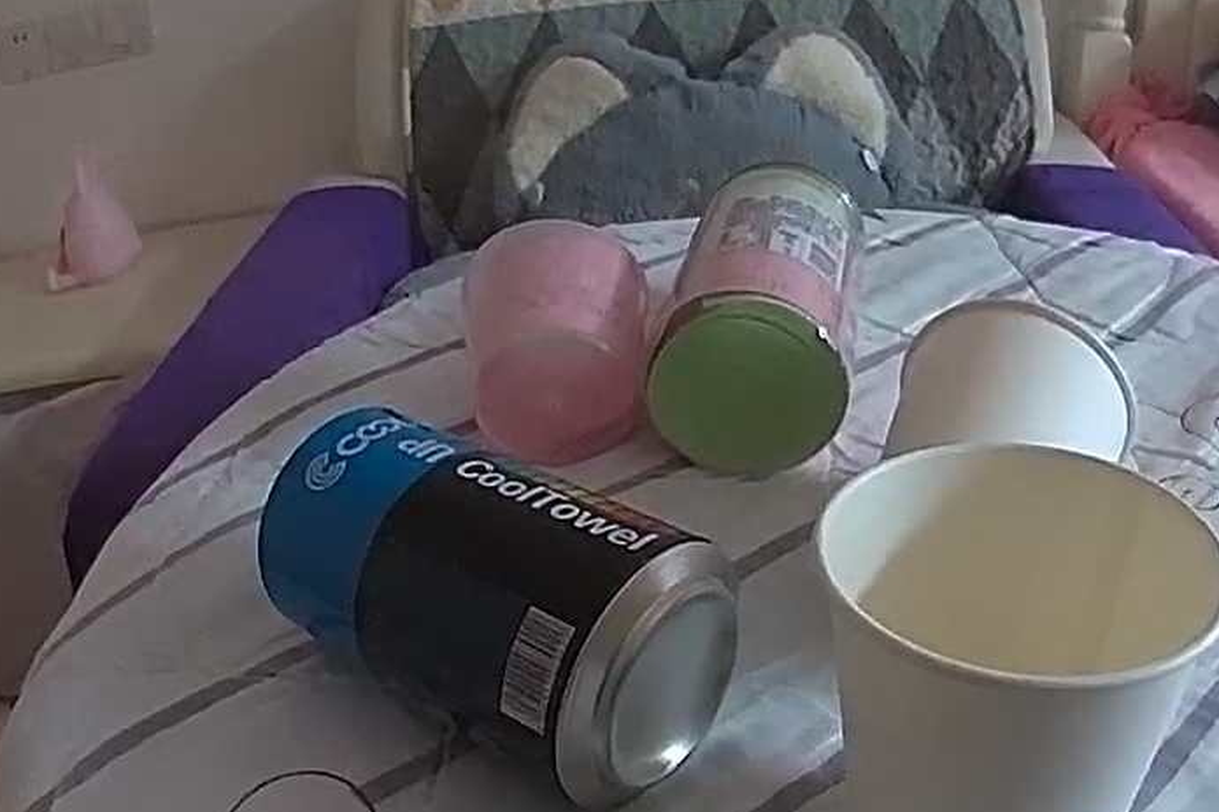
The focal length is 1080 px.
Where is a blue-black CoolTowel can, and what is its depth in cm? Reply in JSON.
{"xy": [500, 605], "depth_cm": 22.1}
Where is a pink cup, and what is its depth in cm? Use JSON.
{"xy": [553, 334], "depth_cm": 33.1}
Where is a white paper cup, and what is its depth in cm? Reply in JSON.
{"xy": [1009, 702], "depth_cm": 15.3}
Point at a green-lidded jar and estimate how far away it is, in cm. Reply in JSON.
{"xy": [763, 325], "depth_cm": 32.0}
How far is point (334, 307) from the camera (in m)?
0.844
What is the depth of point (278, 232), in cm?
95.1
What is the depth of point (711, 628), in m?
0.237
